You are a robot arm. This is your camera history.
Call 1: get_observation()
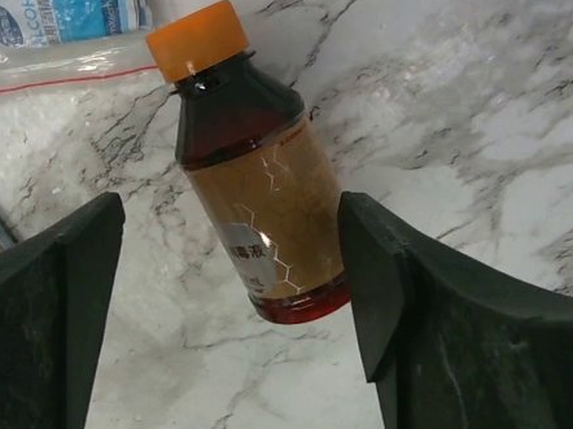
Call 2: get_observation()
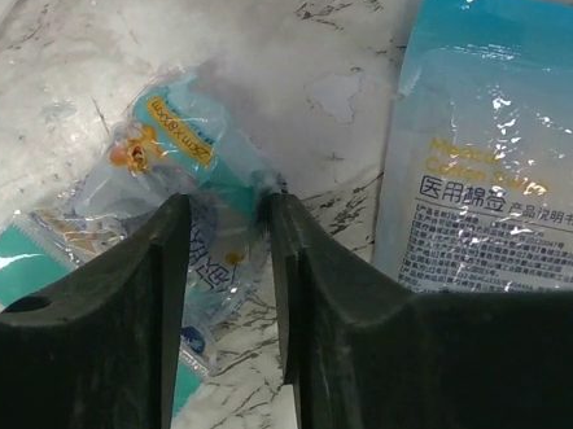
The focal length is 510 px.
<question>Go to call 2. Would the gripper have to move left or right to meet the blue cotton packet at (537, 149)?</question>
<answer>Confirmed: right.</answer>
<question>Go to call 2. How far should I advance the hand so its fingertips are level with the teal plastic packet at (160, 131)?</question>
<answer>Looks like 0.8 cm.</answer>
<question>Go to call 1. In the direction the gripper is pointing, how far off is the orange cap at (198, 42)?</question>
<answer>Estimated 3.0 cm.</answer>
